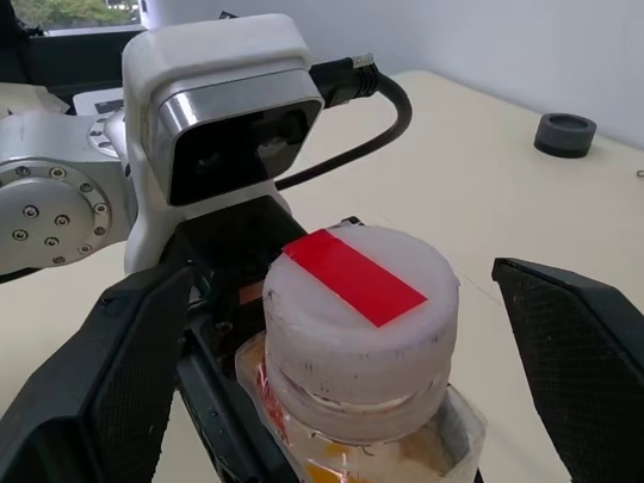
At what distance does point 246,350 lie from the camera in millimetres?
135

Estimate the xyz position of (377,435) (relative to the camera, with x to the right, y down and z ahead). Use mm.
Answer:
(11, 39, 96)

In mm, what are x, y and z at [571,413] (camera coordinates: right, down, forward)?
(41, 28, 79)

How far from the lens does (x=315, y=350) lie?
8.7 cm

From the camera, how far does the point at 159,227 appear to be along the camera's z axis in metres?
0.163

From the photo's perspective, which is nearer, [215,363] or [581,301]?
[581,301]

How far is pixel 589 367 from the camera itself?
0.244ft

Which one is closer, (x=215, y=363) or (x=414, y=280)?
(x=414, y=280)

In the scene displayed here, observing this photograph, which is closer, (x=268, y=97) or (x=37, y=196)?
(x=268, y=97)

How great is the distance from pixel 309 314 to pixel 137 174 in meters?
0.089

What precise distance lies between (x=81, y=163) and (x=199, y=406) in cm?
11.3

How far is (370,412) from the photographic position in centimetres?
9.1

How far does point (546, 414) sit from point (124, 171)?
0.566 feet

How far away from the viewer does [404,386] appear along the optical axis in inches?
3.54

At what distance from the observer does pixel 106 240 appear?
0.690 feet

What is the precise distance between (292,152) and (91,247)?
0.111m

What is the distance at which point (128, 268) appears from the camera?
17.8cm

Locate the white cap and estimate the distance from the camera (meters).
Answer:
[357,302], 0.094 meters
